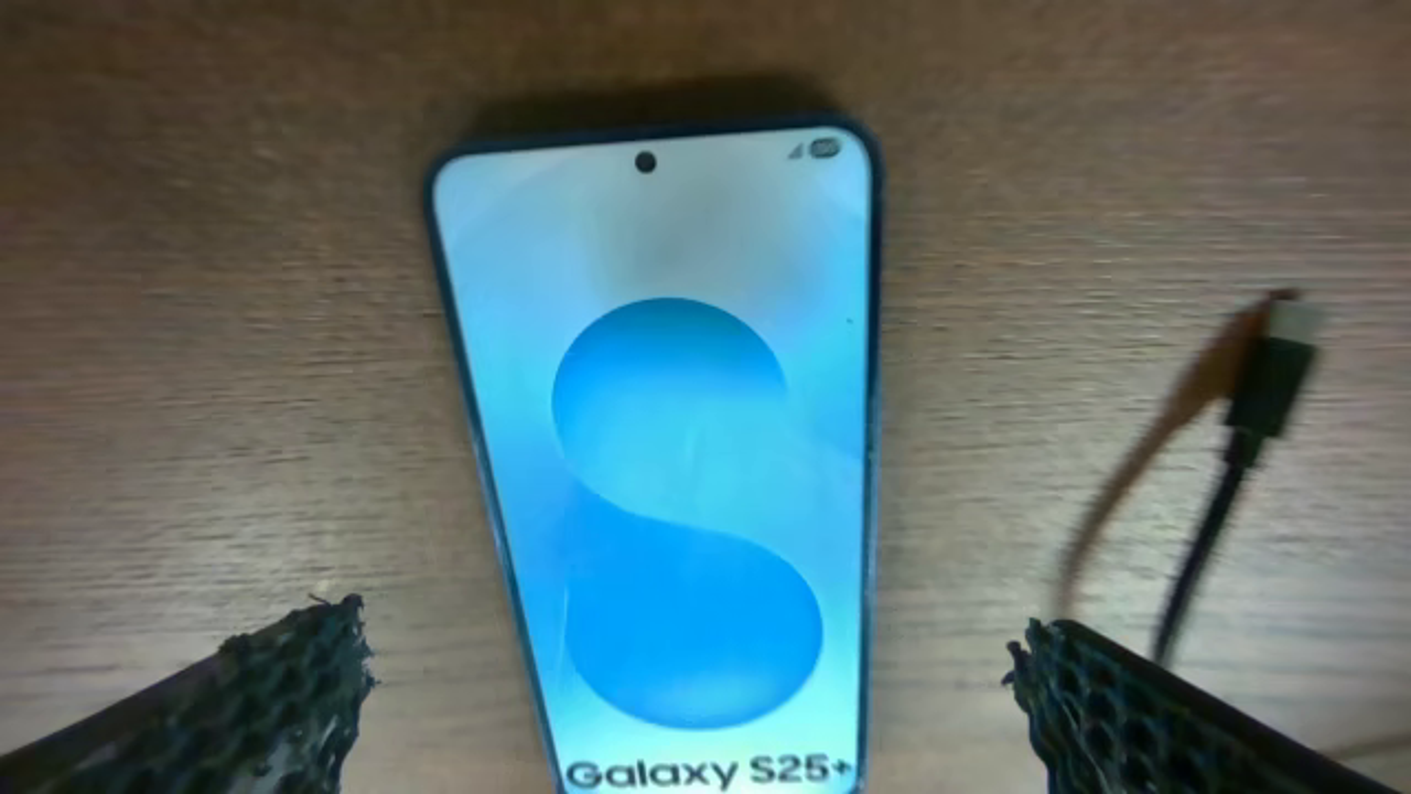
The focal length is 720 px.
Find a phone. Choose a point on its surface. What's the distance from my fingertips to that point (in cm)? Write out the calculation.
Where the fingertips would meet: at (699, 651), depth ≈ 9.5 cm
Phone: at (658, 254), depth ≈ 12.0 cm
Ahead = object depth − fingertip depth = 12.0 − 9.5 = 2.5 cm
Right of the fingertips ≈ -0.7 cm
Down from the fingertips ≈ -5.8 cm
Distance = √(ahead² + right² + down²) = √(2.5² + (-0.7)² + (-5.8)²) = 6.4 cm
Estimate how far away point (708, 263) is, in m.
0.12
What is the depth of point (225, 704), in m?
0.07
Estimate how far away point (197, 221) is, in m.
0.13
